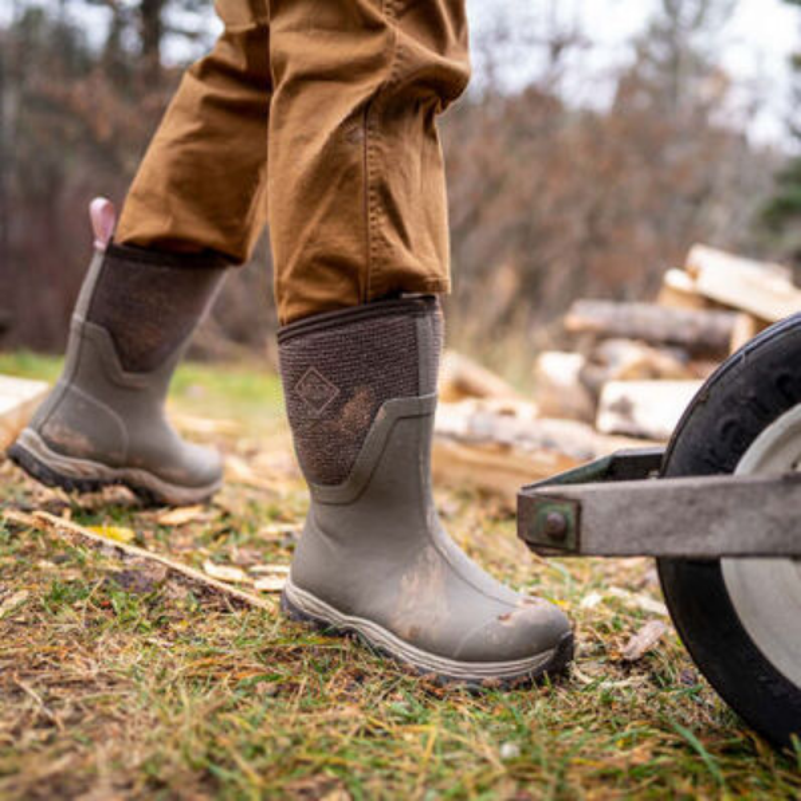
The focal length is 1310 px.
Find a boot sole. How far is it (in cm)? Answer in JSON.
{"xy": [420, 658], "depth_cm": 126.4}
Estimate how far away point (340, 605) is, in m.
1.320
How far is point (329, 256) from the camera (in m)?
1.231
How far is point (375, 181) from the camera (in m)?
1.216
